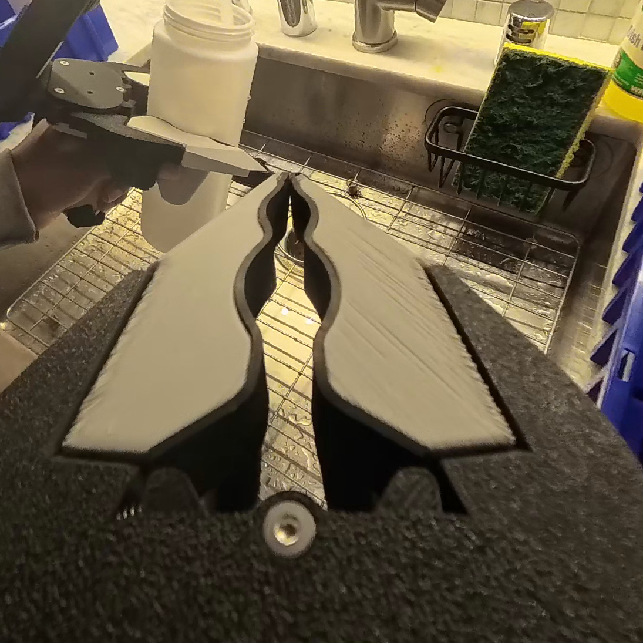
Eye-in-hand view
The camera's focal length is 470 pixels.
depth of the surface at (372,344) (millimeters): 82
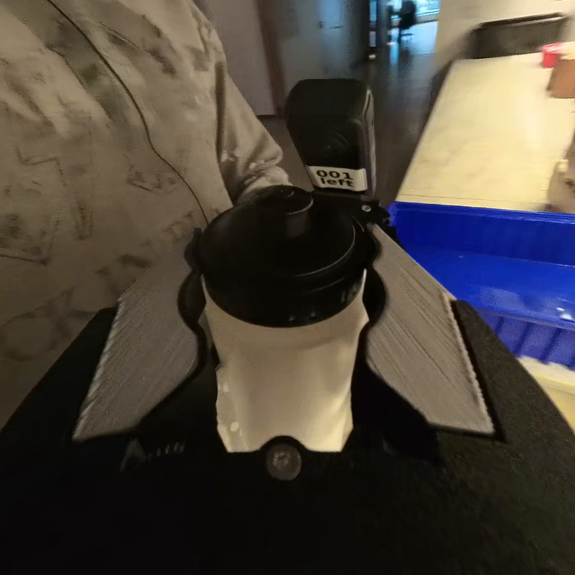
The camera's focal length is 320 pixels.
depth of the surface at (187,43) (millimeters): 283
